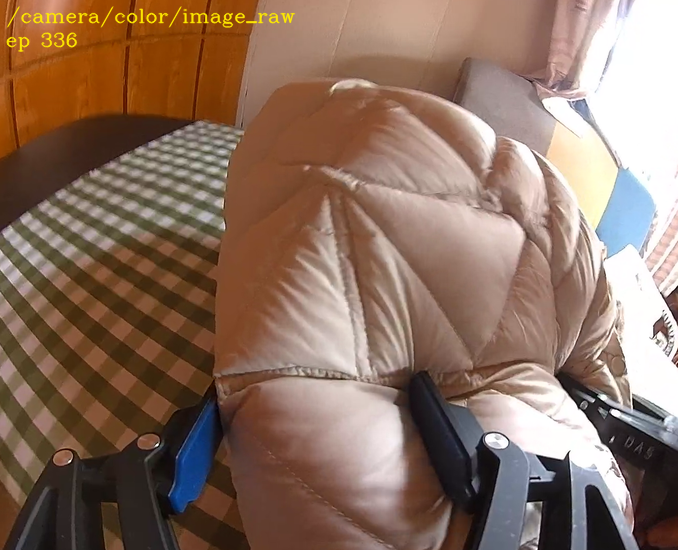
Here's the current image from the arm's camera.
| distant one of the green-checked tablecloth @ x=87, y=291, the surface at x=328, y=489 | the green-checked tablecloth @ x=87, y=291 |
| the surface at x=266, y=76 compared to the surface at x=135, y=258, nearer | the surface at x=135, y=258 |
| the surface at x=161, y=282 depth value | 208 millimeters |
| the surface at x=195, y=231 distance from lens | 258 millimeters |
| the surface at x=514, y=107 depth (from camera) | 850 millimeters |
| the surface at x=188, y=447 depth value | 68 millimeters |
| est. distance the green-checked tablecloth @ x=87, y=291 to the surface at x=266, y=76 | 1335 millimeters |
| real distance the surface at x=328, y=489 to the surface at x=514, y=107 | 1172 millimeters |
